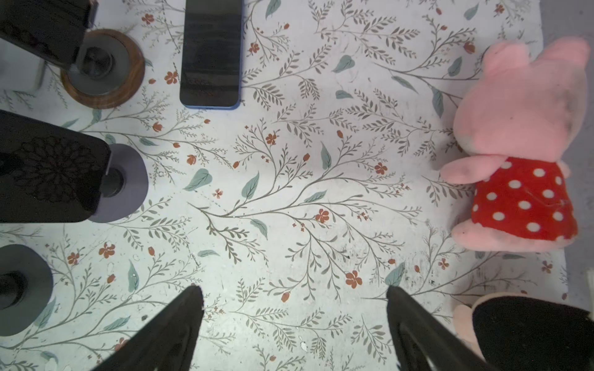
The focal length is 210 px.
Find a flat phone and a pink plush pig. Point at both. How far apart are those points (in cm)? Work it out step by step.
Flat phone: at (211, 51), depth ≈ 25.3 cm
Pink plush pig: at (514, 144), depth ≈ 19.7 cm
Offset across the image ≈ 33.1 cm
Depth offset = 25.3 − 19.7 = 5.6 cm
Distance = √(offset across the image² + depth offset²) = √(33.1² + 5.6²) = 33.6 cm
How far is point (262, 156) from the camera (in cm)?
25.0
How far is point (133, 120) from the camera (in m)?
0.25
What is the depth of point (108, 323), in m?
0.22
